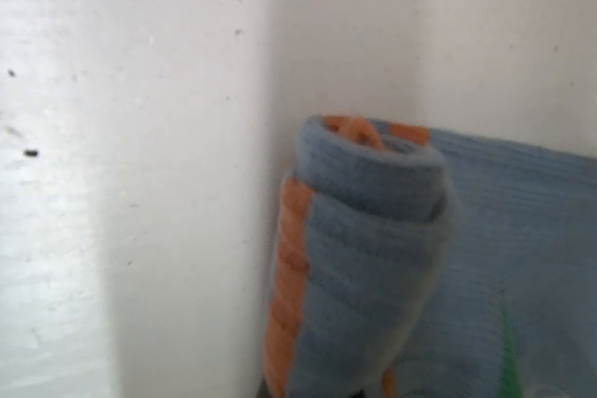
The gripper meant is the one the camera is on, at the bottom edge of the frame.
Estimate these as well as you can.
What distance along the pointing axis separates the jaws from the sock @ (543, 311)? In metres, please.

0.032

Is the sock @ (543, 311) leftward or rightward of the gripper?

right

